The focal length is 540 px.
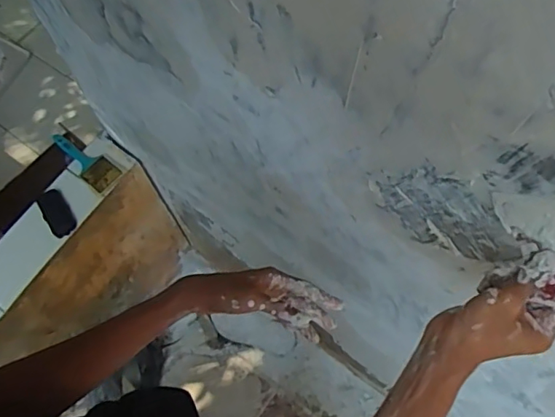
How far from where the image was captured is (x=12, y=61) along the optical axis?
2.136m

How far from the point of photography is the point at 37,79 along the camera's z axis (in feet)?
7.000

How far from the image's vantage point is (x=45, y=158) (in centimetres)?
160.0

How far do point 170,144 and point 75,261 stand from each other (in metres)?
0.399

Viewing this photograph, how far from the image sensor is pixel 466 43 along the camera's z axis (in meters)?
0.367

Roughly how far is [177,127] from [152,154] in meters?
0.253

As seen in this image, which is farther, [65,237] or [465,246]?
[65,237]

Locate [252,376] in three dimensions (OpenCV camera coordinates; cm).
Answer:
(-7.3, 49.0, 156.5)

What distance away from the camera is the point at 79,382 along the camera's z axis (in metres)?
0.528

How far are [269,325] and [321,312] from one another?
3.352 ft

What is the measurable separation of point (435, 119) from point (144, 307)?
0.333 meters

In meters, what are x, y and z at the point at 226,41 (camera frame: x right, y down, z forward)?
(-0.055, -0.179, 0.577)

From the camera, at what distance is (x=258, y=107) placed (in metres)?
0.646

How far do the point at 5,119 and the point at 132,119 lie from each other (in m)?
1.321

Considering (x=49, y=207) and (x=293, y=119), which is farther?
(x=49, y=207)

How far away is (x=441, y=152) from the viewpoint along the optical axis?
480 mm

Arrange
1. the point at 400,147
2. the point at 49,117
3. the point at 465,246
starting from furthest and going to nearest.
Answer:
the point at 49,117
the point at 465,246
the point at 400,147

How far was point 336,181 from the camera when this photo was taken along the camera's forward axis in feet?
2.174

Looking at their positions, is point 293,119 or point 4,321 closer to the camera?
point 293,119

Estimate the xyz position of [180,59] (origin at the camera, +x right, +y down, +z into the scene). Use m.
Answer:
(-0.124, -0.190, 0.683)

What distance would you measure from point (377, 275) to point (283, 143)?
29.5 centimetres

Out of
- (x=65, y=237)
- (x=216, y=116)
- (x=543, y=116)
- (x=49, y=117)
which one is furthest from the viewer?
(x=49, y=117)

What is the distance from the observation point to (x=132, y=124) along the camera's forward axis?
1039 mm
